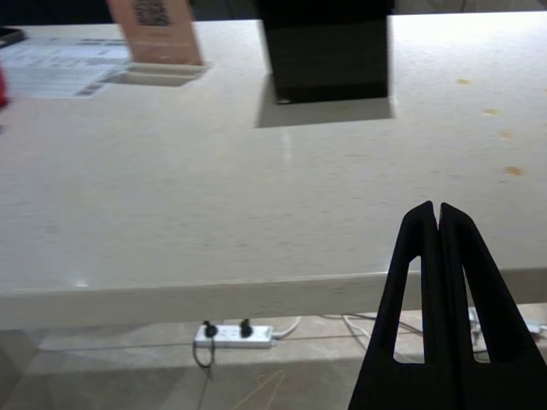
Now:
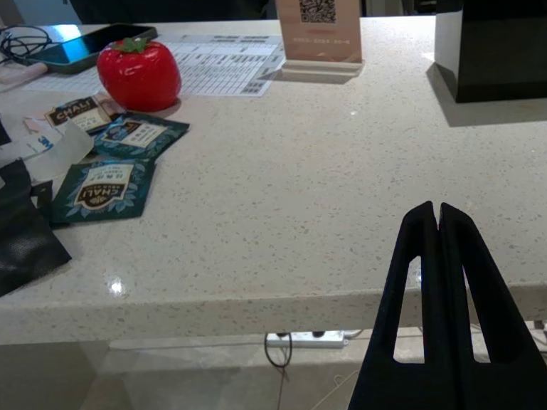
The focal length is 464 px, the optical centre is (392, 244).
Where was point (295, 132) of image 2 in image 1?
[103, 134]
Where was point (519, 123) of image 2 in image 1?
[326, 124]
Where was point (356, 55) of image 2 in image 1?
[196, 57]
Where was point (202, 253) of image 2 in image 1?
out of view
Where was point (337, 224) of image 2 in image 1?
[87, 223]
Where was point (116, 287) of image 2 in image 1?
out of view
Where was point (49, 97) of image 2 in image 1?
out of view
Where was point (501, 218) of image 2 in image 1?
[249, 216]
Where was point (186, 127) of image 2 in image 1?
out of view
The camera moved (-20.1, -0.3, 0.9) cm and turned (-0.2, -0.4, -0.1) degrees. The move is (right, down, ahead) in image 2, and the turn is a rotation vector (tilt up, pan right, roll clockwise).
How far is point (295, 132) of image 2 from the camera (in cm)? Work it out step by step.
In image 1: (103, 134)
Lens distortion: small
Without the rotation = (103, 134) rotated by (0.2, 0.4, 0.1) degrees = (107, 132)
Disparity in x = 107 − 295 = -188 px
Pixels from centre = 107 − 392 = -285 px
Depth = (focal length × move right − pixels from centre × move ahead) ÷ disparity = (464 × (-20.1) − (-285) × 0.9) ÷ (-188) = (-9326.4 − (-256.5)) ÷ (-188) = -9069.9 ÷ (-188) = 48.2 cm
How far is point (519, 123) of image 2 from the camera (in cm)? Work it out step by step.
In image 1: (326, 124)
Lens distortion: small
Without the rotation = (326, 124) rotated by (0.2, 0.4, 0.1) degrees = (329, 122)
Disparity in x = 329 − 519 = -190 px
Pixels from centre = 329 − 392 = -63 px
Depth = (focal length × move right − pixels from centre × move ahead) ÷ disparity = (464 × (-20.1) − (-63) × 0.9) ÷ (-190) = (-9326.4 − (-56.7)) ÷ (-190) = -9269.7 ÷ (-190) = 48.8 cm
